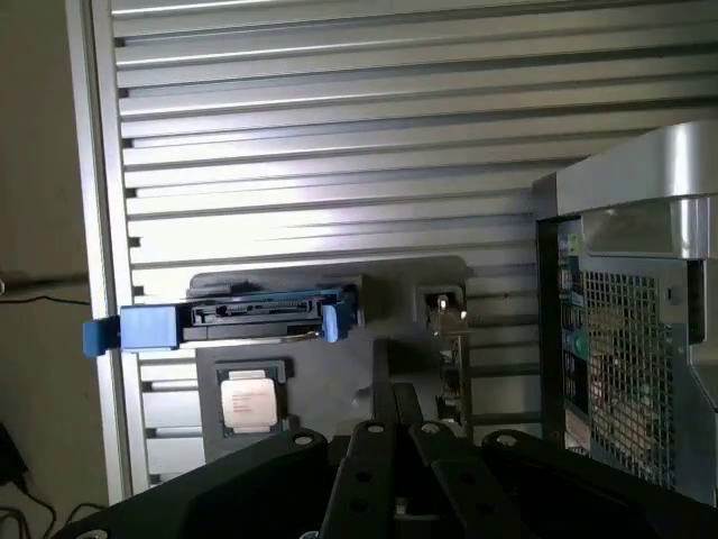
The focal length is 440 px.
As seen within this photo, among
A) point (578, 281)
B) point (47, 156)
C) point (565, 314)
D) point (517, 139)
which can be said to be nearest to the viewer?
point (578, 281)

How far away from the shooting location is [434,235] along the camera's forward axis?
1.142ft

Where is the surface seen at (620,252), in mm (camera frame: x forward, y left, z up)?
(239, -143, 12)

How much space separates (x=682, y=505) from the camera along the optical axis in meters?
0.08

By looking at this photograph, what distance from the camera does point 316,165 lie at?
1.145 ft

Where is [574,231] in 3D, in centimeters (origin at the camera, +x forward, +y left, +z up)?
(29.7, -14.6, 2.9)

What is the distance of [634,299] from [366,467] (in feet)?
0.66

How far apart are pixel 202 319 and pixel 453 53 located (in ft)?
0.91

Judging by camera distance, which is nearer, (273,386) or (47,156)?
(273,386)

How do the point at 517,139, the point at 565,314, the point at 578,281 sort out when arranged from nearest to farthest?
the point at 578,281 → the point at 565,314 → the point at 517,139

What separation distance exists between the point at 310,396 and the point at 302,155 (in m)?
0.19

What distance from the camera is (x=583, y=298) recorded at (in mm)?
288

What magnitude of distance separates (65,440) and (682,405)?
1622mm

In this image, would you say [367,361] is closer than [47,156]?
Yes

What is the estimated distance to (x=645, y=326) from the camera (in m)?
0.22

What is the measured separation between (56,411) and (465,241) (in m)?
1.49

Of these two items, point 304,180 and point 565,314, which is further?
point 304,180

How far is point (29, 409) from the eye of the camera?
135.2 centimetres

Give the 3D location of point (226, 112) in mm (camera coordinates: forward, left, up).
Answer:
(351, 106, 129)

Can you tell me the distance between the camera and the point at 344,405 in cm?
34.9

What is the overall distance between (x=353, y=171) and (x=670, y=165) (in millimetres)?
217

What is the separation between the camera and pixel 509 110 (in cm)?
34.0

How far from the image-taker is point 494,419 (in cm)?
35.3
